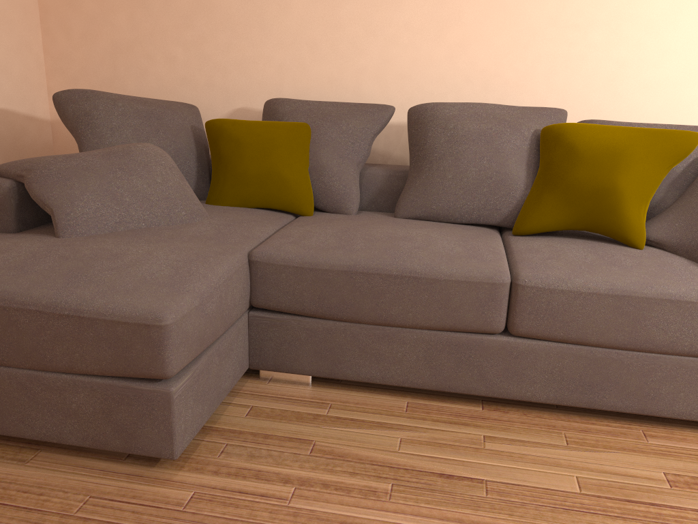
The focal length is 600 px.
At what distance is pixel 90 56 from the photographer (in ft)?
12.3

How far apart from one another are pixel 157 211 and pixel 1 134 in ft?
5.44

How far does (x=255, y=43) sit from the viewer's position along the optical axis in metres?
3.53

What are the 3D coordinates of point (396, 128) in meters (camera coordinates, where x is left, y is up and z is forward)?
(-0.28, 0.78, 3.52)

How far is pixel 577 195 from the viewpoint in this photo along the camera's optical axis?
2.53 metres

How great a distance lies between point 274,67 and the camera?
355 cm

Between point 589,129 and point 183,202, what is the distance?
180cm

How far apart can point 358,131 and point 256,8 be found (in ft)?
3.43

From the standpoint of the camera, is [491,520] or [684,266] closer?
[491,520]

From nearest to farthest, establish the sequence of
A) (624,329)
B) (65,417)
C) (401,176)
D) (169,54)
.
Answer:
(65,417) < (624,329) < (401,176) < (169,54)

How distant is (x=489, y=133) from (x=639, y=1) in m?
1.16

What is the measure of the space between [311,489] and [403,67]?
2.42 metres

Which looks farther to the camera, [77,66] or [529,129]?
[77,66]

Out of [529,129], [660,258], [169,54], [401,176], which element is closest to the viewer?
[660,258]

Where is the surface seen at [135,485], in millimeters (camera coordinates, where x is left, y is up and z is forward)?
(643, -674, 1825)

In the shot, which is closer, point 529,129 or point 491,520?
point 491,520

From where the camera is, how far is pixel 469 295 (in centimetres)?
220

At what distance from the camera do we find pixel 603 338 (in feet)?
7.06

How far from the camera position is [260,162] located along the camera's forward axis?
2963mm

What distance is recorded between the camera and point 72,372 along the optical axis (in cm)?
185

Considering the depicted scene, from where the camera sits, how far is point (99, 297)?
5.93 ft

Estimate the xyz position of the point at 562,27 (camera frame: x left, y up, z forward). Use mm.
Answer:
(-1136, 1244, 3212)

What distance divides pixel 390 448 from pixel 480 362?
1.60 feet
